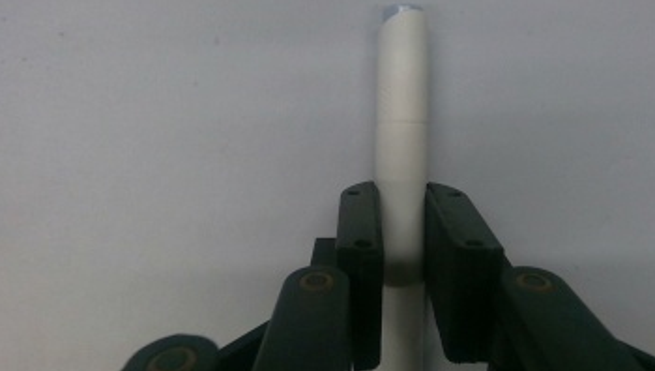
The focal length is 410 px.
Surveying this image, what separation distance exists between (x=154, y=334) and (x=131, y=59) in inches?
2.96

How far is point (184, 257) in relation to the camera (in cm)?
11.3

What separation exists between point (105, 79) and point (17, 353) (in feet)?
0.263

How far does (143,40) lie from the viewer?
0.112 metres

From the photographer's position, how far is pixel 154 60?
0.112 m

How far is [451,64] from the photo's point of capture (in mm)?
104

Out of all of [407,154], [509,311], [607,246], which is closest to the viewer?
[509,311]

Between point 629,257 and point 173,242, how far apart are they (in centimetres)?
12.3

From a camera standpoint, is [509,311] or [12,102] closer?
[509,311]

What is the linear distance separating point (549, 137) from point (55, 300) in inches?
5.57

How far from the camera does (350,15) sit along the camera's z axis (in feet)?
0.350

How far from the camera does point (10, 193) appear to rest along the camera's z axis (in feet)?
0.385

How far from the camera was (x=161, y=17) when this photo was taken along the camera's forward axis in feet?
0.366

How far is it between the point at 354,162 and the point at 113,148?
66 mm

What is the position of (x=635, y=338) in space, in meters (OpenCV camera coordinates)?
(0.082, 0.041, 0.102)

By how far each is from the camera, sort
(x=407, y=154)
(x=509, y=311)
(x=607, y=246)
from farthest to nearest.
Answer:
(x=607, y=246) > (x=407, y=154) > (x=509, y=311)

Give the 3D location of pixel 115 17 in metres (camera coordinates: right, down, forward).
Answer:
(-0.056, -0.045, 0.113)

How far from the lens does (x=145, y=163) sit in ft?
0.372

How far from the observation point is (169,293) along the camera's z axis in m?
0.114

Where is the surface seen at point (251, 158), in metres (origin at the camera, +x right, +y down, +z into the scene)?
(-0.020, -0.007, 0.110)

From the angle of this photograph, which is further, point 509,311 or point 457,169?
point 457,169

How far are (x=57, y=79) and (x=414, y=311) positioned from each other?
11.1 cm

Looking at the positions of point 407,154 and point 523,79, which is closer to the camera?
point 407,154
